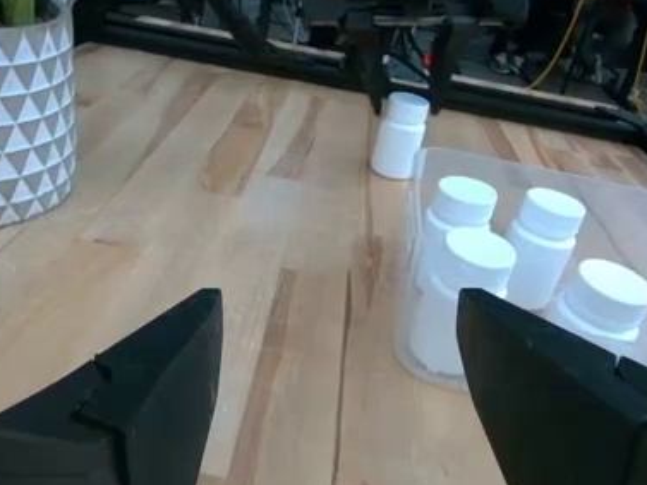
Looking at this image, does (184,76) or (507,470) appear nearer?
(507,470)

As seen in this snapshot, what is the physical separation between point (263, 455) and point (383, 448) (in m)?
0.056

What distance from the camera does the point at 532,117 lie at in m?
0.734

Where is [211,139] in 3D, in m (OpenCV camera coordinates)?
(-0.107, -0.099, 0.526)

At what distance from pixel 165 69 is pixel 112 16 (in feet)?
0.488

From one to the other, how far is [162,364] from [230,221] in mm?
339

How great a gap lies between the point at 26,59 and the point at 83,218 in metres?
0.113

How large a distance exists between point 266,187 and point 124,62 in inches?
13.58

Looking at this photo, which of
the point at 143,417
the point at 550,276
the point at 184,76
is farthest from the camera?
the point at 184,76

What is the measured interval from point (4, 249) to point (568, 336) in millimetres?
340

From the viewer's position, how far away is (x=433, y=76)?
486 millimetres

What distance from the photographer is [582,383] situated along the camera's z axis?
7.0 centimetres

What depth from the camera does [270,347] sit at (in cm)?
30.5

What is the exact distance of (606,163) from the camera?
0.655 m

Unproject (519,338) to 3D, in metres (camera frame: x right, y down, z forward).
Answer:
(0.029, 0.014, 0.084)

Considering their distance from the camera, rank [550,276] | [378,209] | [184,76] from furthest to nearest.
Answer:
[184,76]
[378,209]
[550,276]

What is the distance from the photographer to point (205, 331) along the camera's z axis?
9.0 cm

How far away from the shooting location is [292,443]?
0.839ft

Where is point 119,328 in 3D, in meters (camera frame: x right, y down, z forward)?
(-0.109, 0.046, 0.295)

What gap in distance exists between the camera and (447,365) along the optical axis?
302mm

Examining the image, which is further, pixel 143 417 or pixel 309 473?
pixel 309 473

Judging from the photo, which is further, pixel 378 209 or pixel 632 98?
pixel 632 98

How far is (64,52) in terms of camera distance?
33.2 cm
